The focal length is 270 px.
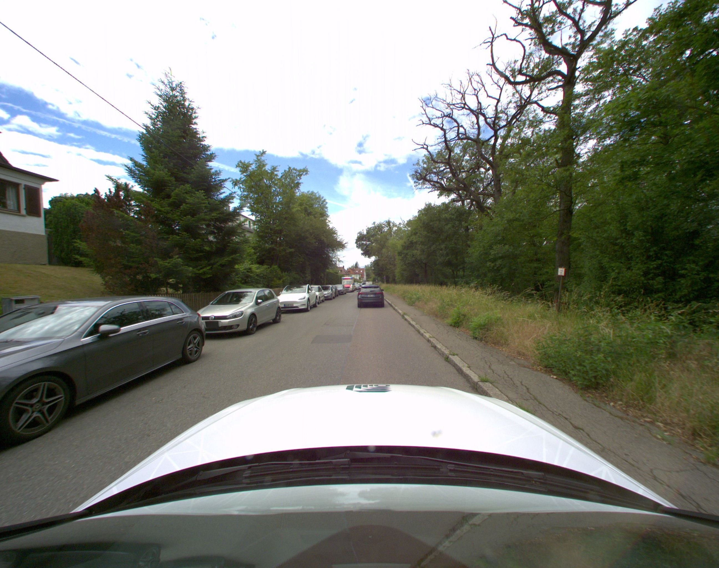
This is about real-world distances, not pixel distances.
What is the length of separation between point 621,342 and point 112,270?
47.5 ft

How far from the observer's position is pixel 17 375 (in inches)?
104

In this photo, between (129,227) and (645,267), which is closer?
(645,267)

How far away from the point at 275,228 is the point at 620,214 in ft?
71.4

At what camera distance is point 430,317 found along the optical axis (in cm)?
1099

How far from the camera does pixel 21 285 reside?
966 cm

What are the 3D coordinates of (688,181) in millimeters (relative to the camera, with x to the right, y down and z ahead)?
(7168, -2211, 5960)

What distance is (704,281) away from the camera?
23.6ft

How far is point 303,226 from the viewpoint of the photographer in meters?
26.6

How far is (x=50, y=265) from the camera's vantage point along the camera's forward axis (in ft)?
45.7

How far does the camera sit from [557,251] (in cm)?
1409

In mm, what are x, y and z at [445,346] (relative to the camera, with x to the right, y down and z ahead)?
(1756, 1372, 5831)

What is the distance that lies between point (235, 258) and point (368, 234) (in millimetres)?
64793

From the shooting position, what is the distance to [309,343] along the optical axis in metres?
7.04

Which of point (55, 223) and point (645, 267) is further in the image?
point (55, 223)

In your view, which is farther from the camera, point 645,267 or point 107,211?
point 107,211

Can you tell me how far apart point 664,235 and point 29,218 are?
25.5m

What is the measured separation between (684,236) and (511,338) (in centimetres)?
626

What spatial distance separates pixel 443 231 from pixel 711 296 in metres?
16.0

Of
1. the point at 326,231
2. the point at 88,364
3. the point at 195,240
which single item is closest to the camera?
the point at 88,364

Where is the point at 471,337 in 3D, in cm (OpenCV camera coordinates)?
(279, 142, 699)

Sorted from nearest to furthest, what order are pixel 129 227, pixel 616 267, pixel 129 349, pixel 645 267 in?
pixel 129 349
pixel 645 267
pixel 616 267
pixel 129 227

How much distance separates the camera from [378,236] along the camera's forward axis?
65.6 m
